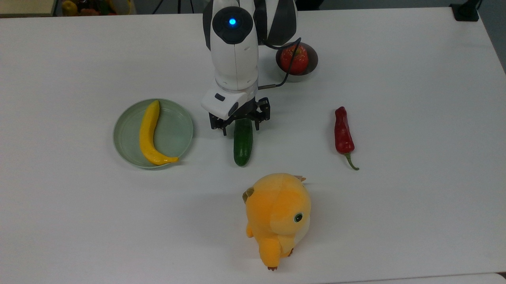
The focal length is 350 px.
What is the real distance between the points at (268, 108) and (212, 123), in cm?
13.5
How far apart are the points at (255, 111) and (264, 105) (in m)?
0.050
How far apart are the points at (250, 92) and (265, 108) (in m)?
0.116
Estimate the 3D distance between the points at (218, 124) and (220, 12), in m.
0.306
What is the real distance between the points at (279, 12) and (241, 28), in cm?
10.9
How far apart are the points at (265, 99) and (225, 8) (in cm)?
26.0
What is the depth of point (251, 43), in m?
0.593
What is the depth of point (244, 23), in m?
0.582
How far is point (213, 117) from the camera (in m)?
0.800
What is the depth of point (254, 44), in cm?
60.2
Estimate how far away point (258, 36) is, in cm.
67.0
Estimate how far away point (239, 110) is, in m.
0.749
